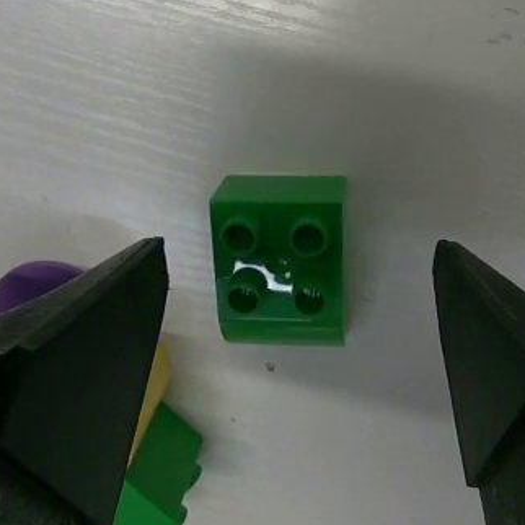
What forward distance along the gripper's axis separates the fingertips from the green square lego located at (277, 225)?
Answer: 0.6 centimeters
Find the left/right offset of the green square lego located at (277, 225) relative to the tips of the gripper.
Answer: left 0.5 centimeters
